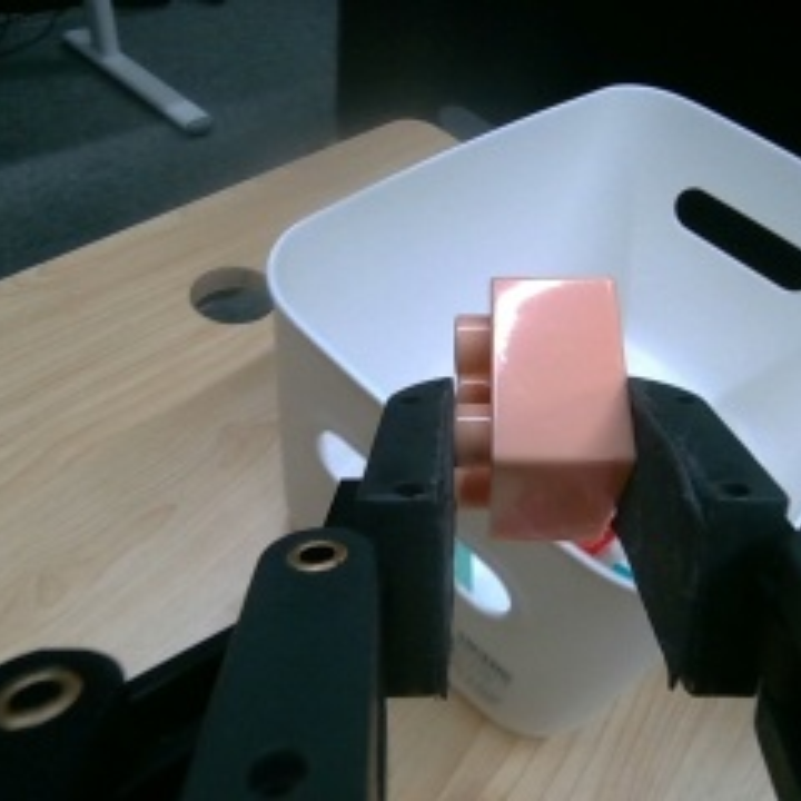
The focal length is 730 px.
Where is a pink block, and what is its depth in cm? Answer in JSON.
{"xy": [542, 392], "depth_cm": 10.7}
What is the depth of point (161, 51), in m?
1.818
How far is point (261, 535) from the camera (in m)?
0.328
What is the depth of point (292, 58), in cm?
192.3
